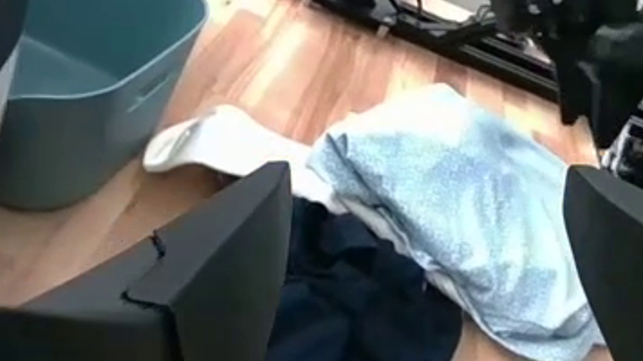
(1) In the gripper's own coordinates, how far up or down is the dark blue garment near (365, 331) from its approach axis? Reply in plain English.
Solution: The vertical component of the dark blue garment's offset from the gripper axis, in the wrist image, is 24.6 centimetres down.
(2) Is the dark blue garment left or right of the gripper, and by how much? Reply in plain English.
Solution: The sideways correction needed to align the end effector with the dark blue garment is 1.6 centimetres left.
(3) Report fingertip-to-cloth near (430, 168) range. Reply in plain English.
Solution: The distance from the fingertips to the cloth near (430, 168) is 40.4 centimetres.
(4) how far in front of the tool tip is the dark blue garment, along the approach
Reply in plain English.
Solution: For the fingertips to be even with the dark blue garment, the arm must advance 23.8 centimetres.
